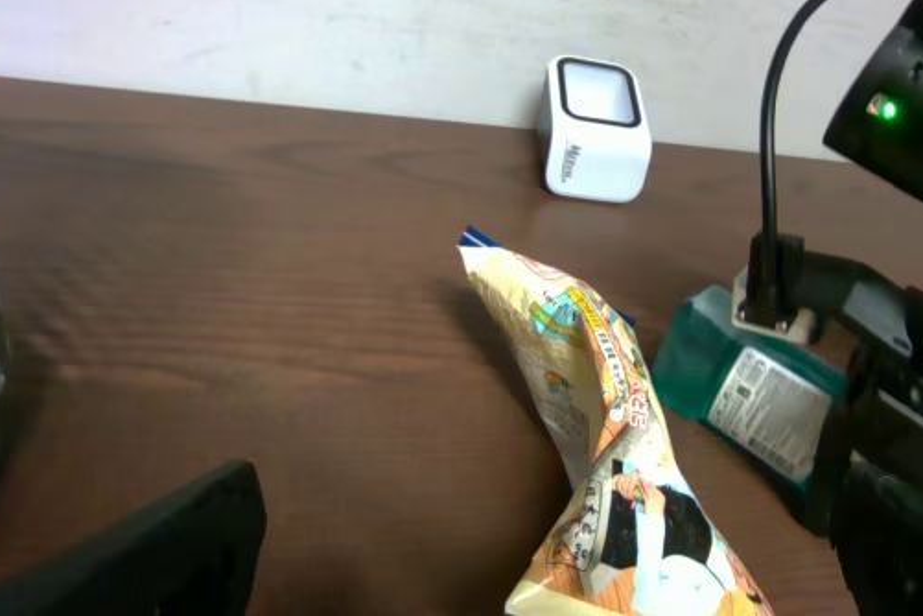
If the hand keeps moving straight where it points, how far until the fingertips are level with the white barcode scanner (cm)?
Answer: 42.6 cm
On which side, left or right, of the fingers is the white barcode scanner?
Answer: right
